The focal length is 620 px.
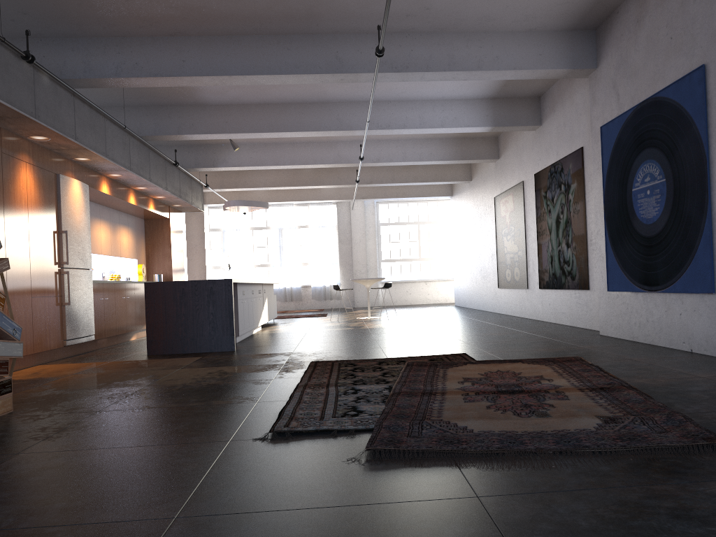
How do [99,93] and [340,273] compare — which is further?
[340,273]

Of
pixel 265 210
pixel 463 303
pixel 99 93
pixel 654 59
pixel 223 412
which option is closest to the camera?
pixel 223 412

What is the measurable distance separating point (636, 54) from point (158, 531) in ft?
22.8

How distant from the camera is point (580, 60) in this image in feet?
26.2

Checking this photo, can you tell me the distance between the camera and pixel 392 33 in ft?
25.7

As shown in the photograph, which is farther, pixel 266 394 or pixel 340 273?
pixel 340 273

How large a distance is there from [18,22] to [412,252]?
53.8 ft

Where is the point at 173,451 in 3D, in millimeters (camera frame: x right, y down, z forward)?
(-1076, 863, 3157)

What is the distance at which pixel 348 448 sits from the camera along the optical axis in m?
3.06

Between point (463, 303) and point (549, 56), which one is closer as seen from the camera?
point (549, 56)

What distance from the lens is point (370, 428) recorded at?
342 centimetres

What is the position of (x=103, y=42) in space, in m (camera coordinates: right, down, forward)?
(-3.44, -2.93, 7.58)

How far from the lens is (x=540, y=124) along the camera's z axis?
10.9 meters

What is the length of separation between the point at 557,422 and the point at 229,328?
227 inches

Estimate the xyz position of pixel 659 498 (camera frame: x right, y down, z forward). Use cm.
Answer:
(98, 77, 220)

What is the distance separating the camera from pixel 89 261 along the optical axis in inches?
353

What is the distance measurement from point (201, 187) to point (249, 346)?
279 inches

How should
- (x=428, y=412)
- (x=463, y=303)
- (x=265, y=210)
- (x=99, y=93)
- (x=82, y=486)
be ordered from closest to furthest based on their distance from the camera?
(x=82, y=486), (x=428, y=412), (x=99, y=93), (x=463, y=303), (x=265, y=210)

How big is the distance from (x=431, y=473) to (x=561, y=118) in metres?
8.54

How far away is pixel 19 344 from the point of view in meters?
4.68

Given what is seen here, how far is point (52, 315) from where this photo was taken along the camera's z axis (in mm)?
7870

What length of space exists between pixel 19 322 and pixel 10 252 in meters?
0.81

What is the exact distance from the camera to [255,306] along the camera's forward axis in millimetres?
11228
